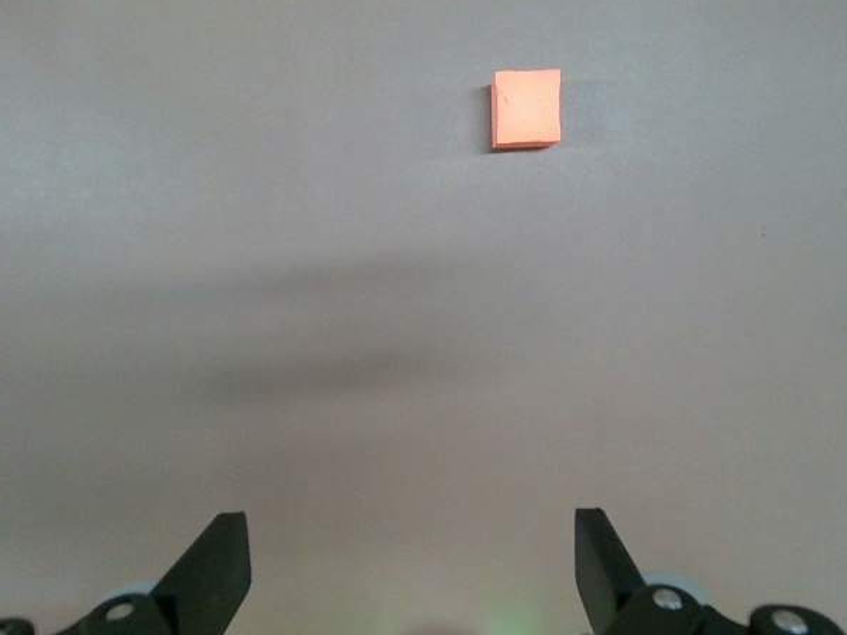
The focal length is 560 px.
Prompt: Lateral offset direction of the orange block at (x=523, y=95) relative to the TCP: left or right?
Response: right

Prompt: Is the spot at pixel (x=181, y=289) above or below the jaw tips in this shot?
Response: above

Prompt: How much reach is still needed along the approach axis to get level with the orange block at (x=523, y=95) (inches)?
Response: 14.7 in

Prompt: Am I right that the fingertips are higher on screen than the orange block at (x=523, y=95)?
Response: no

